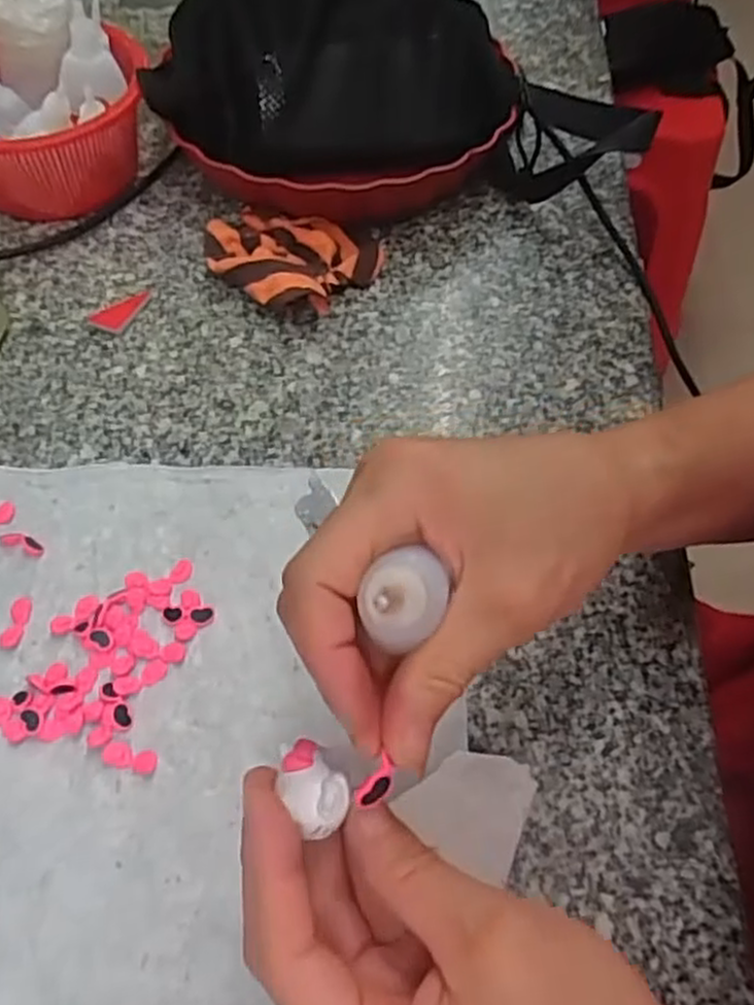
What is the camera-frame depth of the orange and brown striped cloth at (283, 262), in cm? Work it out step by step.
Edges: (204, 246), (381, 268)
True size across the line of sight ≈ 11.3 cm
Size in the image = √((381 - 204)² + (268 - 246)²) = 178 px
Focal length ≈ 770 px
Distance from the camera = focal length × true size / size in the image = 770 × 11.3 / 178 = 48.9 cm
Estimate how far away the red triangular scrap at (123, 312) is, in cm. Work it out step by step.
Edges: (88, 324), (150, 293)
True size across the line of sight ≈ 4.3 cm
Size in the image = √((150 - 88)² + (324 - 293)²) = 69 px
Distance from the camera = focal length × true size / size in the image = 770 × 4.3 / 69 = 48.0 cm
